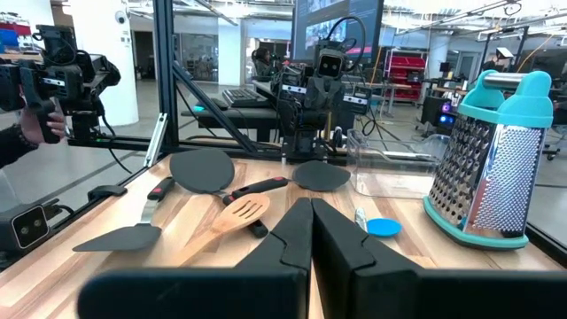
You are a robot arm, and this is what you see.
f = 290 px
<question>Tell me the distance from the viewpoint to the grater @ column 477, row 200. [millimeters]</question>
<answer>roughly 417 millimeters</answer>
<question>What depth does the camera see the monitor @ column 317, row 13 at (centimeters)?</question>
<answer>roughly 120.6 centimeters</answer>
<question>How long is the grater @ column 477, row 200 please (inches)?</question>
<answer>roughly 10.2 inches</answer>
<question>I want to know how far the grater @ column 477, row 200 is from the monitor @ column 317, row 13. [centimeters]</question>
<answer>roughly 104.8 centimeters</answer>
